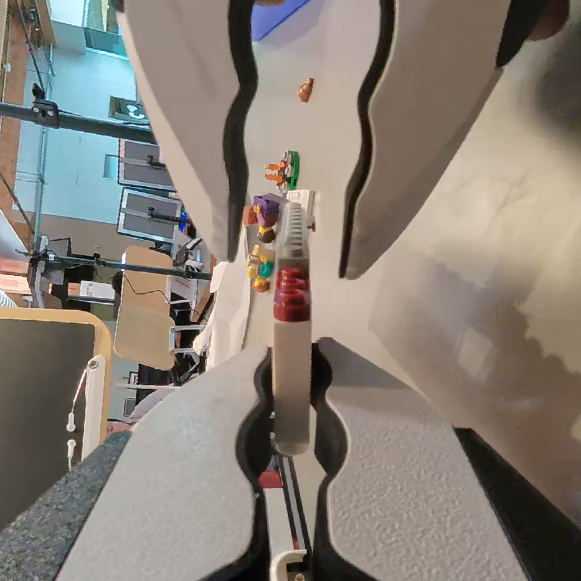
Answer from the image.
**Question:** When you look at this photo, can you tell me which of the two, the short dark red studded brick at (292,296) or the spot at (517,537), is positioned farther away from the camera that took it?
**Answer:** The more distant is the short dark red studded brick at (292,296).

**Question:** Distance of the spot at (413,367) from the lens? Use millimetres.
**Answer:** About 177 mm.

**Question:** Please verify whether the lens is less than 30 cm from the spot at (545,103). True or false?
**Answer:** True

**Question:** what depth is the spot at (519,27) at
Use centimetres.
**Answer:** Roughly 10.7 cm.

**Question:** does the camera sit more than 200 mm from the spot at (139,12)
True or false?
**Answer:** False

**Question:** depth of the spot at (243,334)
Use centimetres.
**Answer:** 49.6 cm, roughly.

